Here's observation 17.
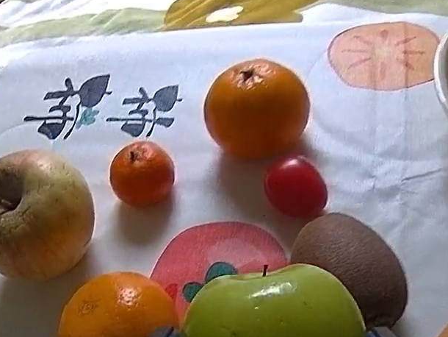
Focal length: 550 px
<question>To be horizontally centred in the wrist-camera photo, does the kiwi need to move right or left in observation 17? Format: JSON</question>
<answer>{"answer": "left"}</answer>
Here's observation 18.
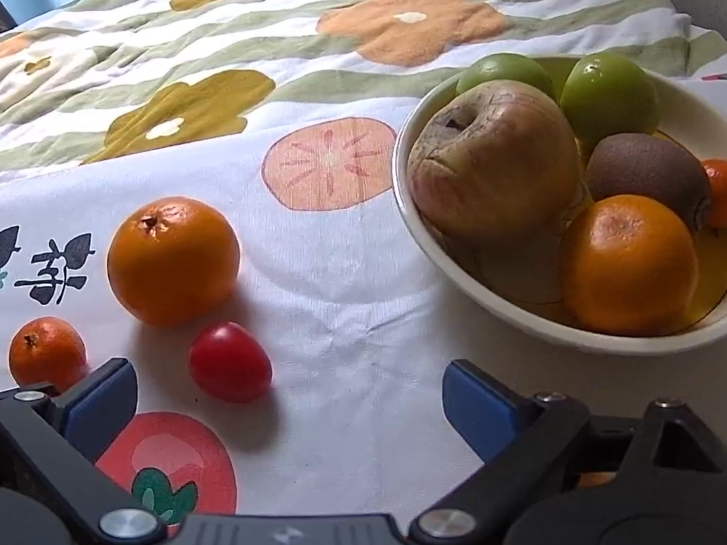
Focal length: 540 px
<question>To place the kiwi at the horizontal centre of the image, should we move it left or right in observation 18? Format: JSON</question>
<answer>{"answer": "left"}</answer>
